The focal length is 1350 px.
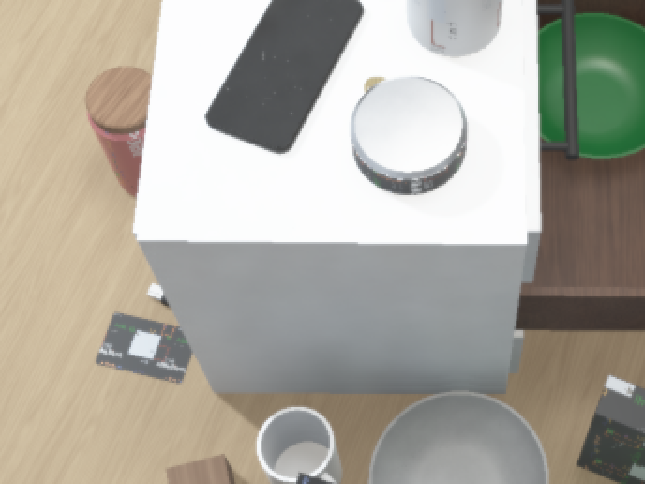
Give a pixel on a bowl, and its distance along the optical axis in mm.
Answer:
[610, 85], 1261 mm

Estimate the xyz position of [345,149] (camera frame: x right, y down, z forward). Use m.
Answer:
(0.017, -0.069, 1.002)

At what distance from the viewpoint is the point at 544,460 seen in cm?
122.3

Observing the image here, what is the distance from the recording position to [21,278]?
1376mm

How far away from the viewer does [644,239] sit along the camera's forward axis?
1199mm

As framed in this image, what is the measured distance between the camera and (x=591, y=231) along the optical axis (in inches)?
47.48

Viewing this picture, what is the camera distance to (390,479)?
124.9cm

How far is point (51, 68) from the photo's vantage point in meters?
1.472

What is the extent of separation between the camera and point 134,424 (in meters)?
1.306

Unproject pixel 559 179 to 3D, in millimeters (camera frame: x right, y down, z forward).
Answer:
(218, -58, 1230)

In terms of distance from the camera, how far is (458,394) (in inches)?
49.42

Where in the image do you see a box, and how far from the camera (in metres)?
(636, 438), 1.104 metres
